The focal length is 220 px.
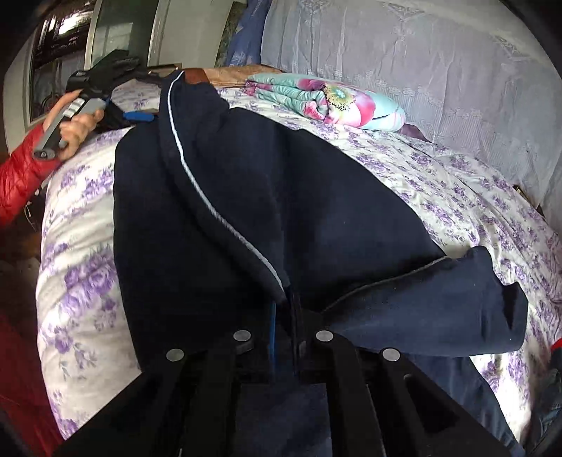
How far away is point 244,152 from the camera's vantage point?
17.9cm

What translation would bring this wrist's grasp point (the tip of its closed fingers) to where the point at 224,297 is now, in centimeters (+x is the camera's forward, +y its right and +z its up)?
(-2.1, -3.2, 0.5)

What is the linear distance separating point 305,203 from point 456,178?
22.50 inches

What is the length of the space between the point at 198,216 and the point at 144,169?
102mm

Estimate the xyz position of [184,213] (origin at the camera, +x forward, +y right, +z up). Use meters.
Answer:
(0.140, -0.069, 0.017)

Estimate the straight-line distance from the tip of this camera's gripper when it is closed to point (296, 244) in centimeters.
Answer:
3.4

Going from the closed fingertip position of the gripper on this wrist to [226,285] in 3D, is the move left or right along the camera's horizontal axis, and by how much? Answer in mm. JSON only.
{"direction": "left", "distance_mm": 32}

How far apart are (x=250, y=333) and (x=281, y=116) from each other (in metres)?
0.483

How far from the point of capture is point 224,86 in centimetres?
63.1

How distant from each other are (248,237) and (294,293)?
43 millimetres

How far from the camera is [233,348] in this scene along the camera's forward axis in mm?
67

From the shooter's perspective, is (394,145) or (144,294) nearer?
(144,294)

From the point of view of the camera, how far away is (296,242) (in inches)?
5.36

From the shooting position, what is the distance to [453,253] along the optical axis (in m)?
0.211

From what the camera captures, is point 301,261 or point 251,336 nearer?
point 251,336

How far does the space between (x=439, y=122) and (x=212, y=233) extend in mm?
824

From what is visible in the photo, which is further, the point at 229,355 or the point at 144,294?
the point at 144,294

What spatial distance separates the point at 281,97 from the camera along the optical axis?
531 mm

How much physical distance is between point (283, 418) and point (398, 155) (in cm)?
59.2

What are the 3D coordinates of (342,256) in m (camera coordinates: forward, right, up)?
(0.132, 0.038, -0.012)

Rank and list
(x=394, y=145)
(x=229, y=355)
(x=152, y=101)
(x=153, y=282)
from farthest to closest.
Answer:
(x=394, y=145)
(x=152, y=101)
(x=153, y=282)
(x=229, y=355)

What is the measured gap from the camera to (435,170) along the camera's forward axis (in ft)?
1.558

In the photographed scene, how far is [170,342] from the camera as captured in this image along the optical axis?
0.088m

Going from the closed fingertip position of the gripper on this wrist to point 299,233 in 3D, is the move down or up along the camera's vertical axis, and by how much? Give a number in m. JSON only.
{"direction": "up", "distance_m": 0.039}

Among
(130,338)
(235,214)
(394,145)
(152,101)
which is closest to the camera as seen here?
(130,338)

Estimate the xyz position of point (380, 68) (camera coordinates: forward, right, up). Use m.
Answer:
(0.583, 0.382, 0.665)

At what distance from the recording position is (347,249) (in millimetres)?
135
